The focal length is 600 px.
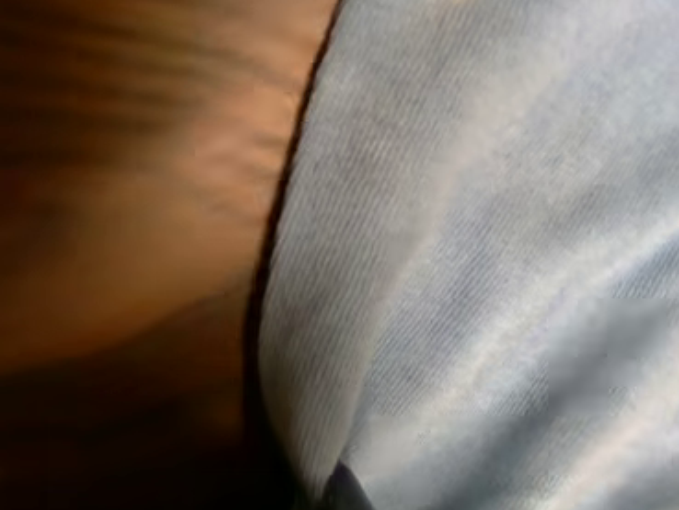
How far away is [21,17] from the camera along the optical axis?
0.209 ft

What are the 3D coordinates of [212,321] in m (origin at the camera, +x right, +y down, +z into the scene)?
(-0.018, 0.009, 0.082)

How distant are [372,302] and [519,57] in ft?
0.134

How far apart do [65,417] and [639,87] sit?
101 mm

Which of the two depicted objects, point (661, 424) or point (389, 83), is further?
point (661, 424)

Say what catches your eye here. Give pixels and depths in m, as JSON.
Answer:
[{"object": "cloth", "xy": [571, 260], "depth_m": 0.106}]

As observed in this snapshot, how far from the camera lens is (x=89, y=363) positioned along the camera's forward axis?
7.8 centimetres

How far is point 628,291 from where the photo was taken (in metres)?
0.115

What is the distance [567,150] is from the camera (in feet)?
0.322

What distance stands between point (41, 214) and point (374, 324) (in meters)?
0.049

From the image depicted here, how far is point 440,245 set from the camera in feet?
0.307

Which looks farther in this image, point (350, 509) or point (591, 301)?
point (591, 301)

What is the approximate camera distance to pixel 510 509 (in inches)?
4.64

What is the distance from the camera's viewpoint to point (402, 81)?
81 mm

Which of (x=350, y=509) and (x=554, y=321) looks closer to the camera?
(x=350, y=509)

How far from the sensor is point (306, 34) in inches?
2.95

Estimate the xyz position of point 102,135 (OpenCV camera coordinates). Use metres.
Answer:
(-0.028, -0.014, 0.070)

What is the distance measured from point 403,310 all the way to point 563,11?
49 mm
